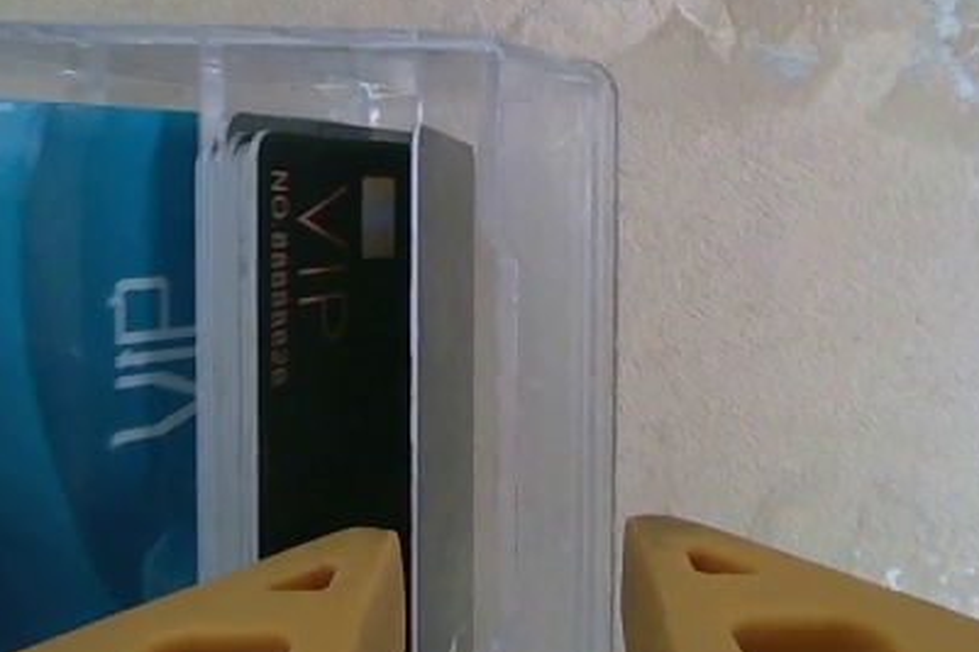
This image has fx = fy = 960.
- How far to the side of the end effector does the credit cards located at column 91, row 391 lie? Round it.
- Left by 0.05 m
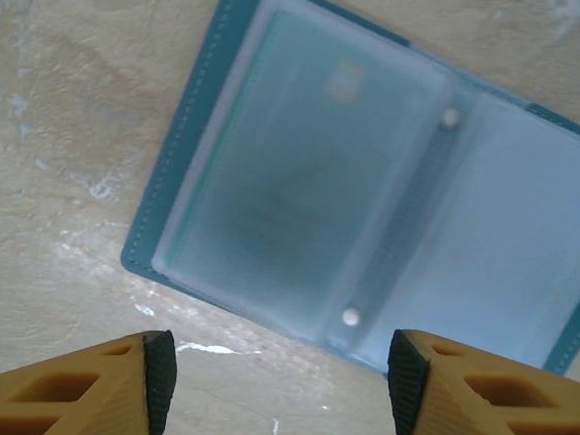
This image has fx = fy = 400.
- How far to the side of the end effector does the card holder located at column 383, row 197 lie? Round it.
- Right by 0.03 m
